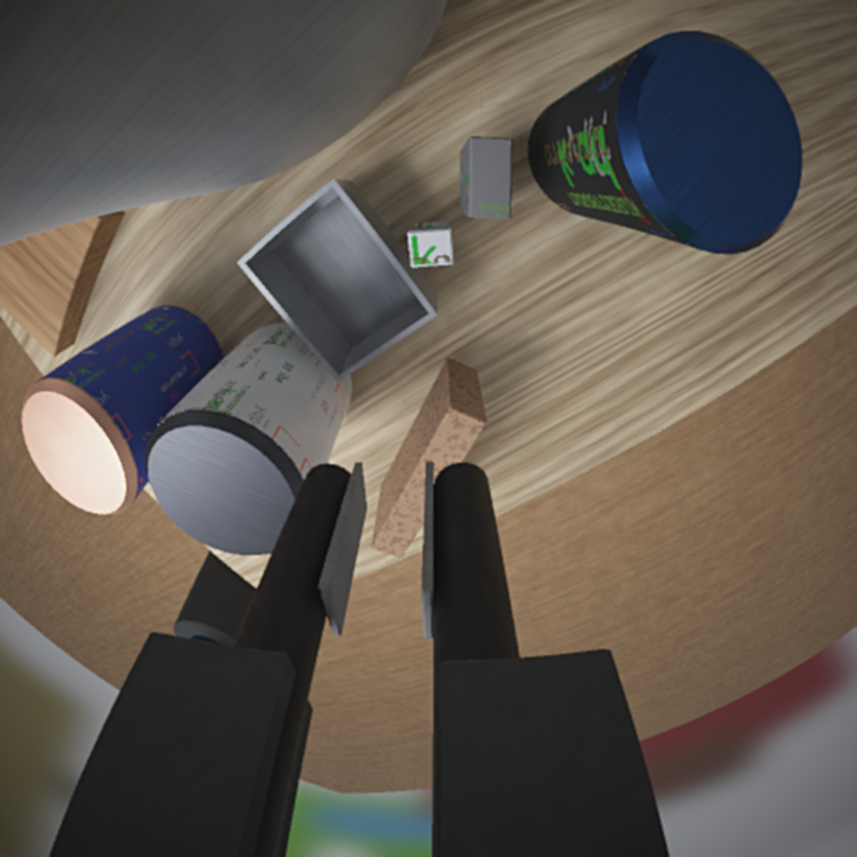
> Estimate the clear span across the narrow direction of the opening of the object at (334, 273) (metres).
0.053
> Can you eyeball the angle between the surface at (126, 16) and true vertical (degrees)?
1
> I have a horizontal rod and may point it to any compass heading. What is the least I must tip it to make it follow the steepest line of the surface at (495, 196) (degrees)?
0
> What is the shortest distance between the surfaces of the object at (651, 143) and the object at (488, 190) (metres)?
0.018
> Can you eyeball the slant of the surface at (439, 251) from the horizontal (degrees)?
0
